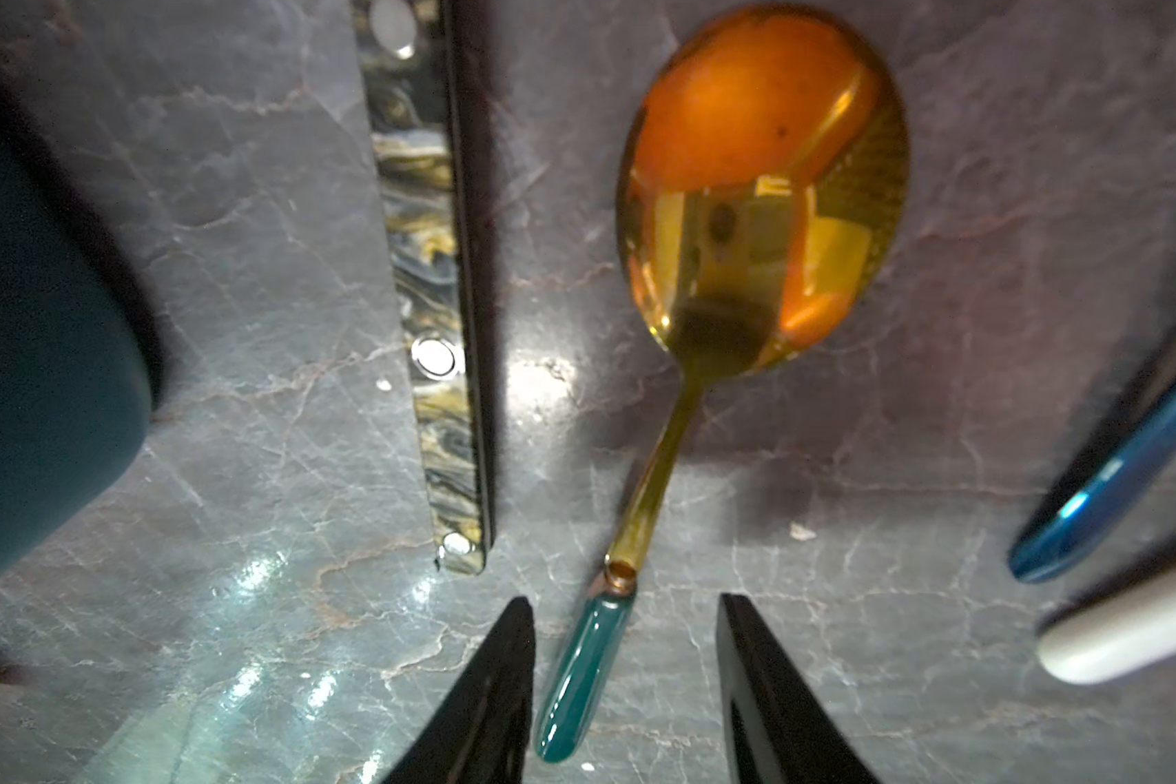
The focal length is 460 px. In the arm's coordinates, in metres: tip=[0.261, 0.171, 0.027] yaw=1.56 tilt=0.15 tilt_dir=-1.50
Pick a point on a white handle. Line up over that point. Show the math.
White handle: pixel (1175, 615)
Going straight down, the gripper lands at: (639, 550)
Gap right in the image ≈ 0.109 m
Gap up in the image ≈ 0.004 m
Image right, in the arm's axes = (cos(yaw), sin(yaw)) = (cos(1.56), sin(1.56)) = (0.011, 1.000)
Image up, in the arm's axes = (-sin(yaw), cos(yaw)) = (-1.000, 0.011)
Move = gap right × image right + gap up × image up = 0.109 × (0.011, 1.000) + 0.004 × (-1.000, 0.011) = (-0.003, 0.109) m
Target = tip + move = (0.261, 0.171) + (-0.003, 0.109) = (0.258, 0.280) m
Length of the move = √((-0.003)² + 0.109²) = 0.109 m
Lined up to begin with (within 0.02 m)? 0.109 ≥ 0.02, so no
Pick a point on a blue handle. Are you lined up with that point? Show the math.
Blue handle: pixel (1152, 445)
Going straight down, the gripper lands at: (639, 550)
Gap right in the image ≈ 0.091 m
Gap up in the image ≈ 0.039 m
Image right, in the arm's axes = (cos(yaw), sin(yaw)) = (cos(1.56), sin(1.56)) = (0.011, 1.000)
Image up, in the arm's axes = (-sin(yaw), cos(yaw)) = (-1.000, 0.011)
Move = gap right × image right + gap up × image up = 0.091 × (0.011, 1.000) + 0.039 × (-1.000, 0.011) = (-0.038, 0.091) m
Target = tip + move = (0.261, 0.171) + (-0.038, 0.091) = (0.223, 0.262) m
Length of the move = √((-0.038)² + 0.091²) = 0.099 m
Lined up (within 0.02 m)? 0.099 ≥ 0.02, so no
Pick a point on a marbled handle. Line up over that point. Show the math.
Marbled handle: pixel (438, 280)
Going straight down, the gripper lands at: (639, 550)
Gap right in the image ≈ -0.032 m
Gap up in the image ≈ 0.066 m
Image right, in the arm's axes = (cos(yaw), sin(yaw)) = (cos(1.56), sin(1.56)) = (0.011, 1.000)
Image up, in the arm's axes = (-sin(yaw), cos(yaw)) = (-1.000, 0.011)
Move = gap right × image right + gap up × image up = -0.032 × (0.011, 1.000) + 0.066 × (-1.000, 0.011) = (-0.066, -0.031) m
Target = tip + move = (0.261, 0.171) + (-0.066, -0.031) = (0.195, 0.140) m
Length of the move = √((-0.066)² + (-0.031)²) = 0.073 m
Lined up to begin with (within 0.02 m)? 0.073 ≥ 0.02, so no
